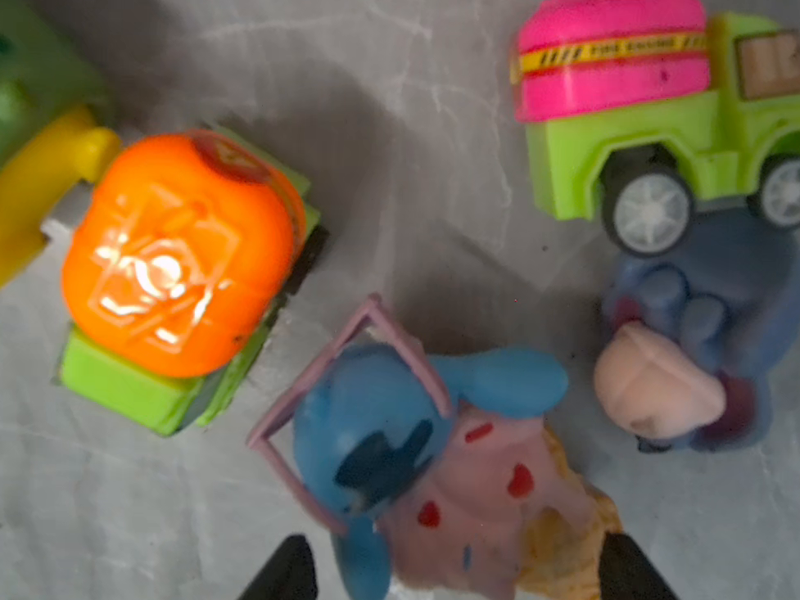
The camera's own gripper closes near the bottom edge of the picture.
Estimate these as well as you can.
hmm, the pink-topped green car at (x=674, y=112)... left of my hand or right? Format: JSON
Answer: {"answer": "right"}
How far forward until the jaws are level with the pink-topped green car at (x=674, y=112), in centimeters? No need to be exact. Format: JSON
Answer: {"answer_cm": 2}
